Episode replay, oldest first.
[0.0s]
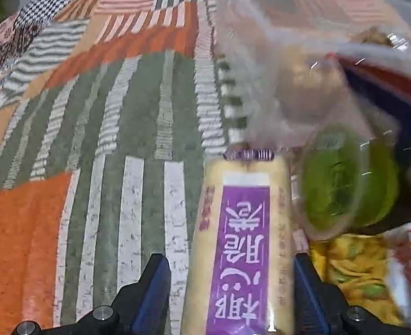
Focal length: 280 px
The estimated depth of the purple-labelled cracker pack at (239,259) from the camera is 9.9 cm.
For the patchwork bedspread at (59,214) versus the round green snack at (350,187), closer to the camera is the round green snack.
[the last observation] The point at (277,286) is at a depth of 9.1 cm.
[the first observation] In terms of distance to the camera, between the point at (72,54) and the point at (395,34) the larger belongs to the point at (72,54).
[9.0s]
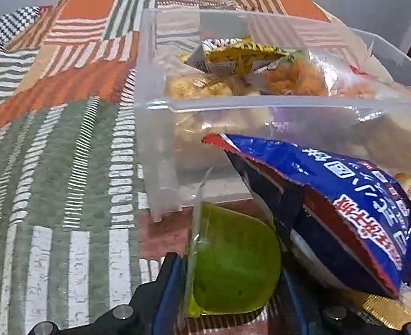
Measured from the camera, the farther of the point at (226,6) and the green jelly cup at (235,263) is the point at (226,6).
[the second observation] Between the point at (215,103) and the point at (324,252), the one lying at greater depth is the point at (215,103).
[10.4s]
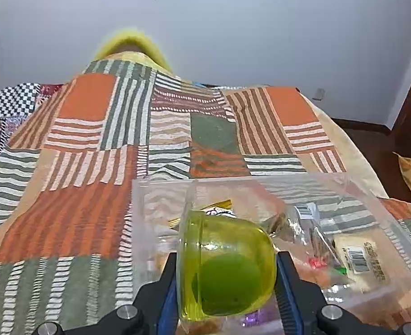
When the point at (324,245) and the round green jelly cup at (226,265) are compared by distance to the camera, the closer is the round green jelly cup at (226,265).
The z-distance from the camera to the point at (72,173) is 44.9 cm.
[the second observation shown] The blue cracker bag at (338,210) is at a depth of 7.2 cm.
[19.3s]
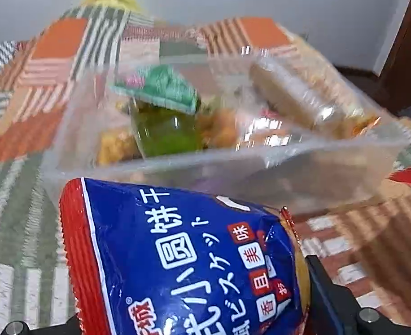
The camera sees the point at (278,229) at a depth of 9.4 cm.
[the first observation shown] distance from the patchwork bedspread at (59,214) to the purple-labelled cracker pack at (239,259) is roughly 11.2 cm
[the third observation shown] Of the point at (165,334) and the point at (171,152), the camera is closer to the point at (165,334).
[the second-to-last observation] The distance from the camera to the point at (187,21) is 136.4 cm.
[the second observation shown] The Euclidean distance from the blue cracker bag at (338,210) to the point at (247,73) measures 14.5 cm.
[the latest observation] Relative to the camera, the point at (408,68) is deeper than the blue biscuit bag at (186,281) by 157.7 cm.
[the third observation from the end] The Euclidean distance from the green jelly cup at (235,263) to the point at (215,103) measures 6.1 cm.
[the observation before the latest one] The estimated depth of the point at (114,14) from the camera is 125.1 cm.
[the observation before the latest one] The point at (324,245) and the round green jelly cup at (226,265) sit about 17.5 cm from each other.
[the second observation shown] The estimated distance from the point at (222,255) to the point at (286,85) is 13.0 cm.
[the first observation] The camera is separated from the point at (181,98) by 20.4 cm.
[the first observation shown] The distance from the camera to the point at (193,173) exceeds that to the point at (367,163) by 6.6 cm.
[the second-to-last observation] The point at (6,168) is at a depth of 42.1 cm.
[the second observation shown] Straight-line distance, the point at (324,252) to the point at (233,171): 6.9 cm.
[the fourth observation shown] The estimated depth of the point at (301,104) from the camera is 19.1 cm.
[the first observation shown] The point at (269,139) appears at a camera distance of 16.0 cm.
